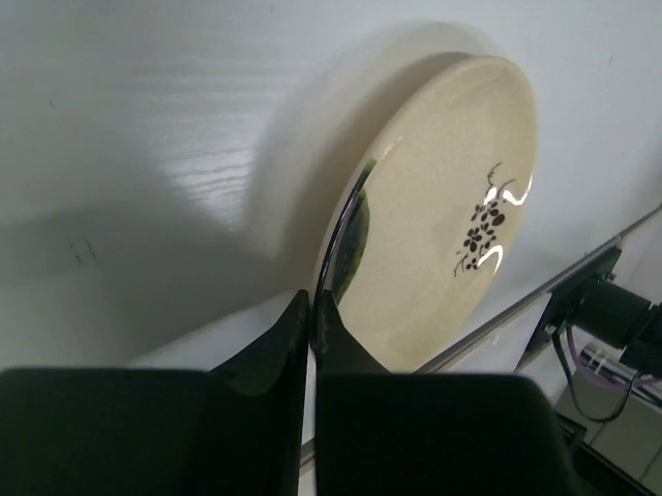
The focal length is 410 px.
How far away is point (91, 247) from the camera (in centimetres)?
10.2

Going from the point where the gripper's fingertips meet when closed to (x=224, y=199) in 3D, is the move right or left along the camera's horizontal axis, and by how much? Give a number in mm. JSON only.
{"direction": "left", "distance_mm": 25}

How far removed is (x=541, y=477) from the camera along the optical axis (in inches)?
1.14

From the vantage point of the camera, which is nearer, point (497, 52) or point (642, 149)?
point (497, 52)

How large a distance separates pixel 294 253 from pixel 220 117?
0.058m

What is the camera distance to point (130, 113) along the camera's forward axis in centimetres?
9.3

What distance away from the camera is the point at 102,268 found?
0.107 metres

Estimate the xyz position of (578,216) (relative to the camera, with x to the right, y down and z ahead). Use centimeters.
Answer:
(21.9, -3.1, 35.6)

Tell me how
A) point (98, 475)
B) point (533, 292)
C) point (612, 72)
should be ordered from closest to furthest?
point (98, 475), point (612, 72), point (533, 292)

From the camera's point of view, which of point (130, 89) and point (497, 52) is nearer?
point (130, 89)

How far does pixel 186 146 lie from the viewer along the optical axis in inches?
4.18

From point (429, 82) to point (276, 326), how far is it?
4.08 inches

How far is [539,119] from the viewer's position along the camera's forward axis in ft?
0.738

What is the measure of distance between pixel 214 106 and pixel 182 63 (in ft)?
0.044

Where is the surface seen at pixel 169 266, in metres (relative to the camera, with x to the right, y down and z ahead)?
(-0.048, 0.004, 0.119)

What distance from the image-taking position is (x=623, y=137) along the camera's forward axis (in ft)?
1.083

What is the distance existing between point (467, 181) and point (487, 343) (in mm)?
187

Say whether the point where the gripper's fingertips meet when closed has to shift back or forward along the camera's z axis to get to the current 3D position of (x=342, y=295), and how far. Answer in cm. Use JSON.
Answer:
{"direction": "forward", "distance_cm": 2.4}

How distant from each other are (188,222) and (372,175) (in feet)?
0.226

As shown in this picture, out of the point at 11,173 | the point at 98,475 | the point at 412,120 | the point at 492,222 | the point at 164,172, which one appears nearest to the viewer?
the point at 98,475

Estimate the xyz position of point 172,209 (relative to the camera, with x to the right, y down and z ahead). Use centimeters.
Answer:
(-4.4, -1.2, 11.2)

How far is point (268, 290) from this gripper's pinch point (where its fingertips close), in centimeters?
1.7

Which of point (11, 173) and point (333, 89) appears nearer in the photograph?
point (11, 173)

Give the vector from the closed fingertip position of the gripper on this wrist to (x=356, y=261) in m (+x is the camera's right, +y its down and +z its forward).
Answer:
(0.017, -0.012, 0.021)

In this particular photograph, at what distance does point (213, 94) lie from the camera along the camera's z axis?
4.11 inches

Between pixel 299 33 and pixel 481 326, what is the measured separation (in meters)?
0.279

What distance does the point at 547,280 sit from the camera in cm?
38.8
